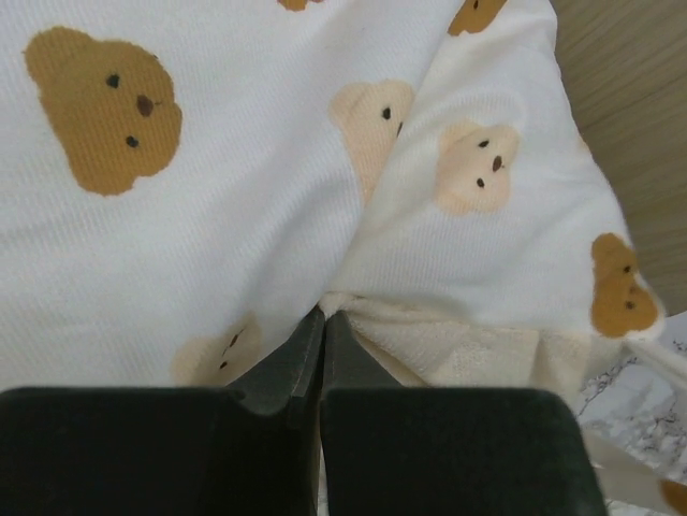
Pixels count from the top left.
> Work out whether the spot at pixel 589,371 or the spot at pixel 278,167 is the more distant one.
spot at pixel 589,371
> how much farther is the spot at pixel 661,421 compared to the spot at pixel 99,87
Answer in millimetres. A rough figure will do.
323
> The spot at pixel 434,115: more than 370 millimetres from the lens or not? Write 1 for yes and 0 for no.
0
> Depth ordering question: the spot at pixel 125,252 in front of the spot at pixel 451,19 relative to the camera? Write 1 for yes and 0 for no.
1
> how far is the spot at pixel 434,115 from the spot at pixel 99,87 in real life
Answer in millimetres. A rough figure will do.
107
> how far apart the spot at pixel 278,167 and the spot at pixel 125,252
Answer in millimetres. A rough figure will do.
50
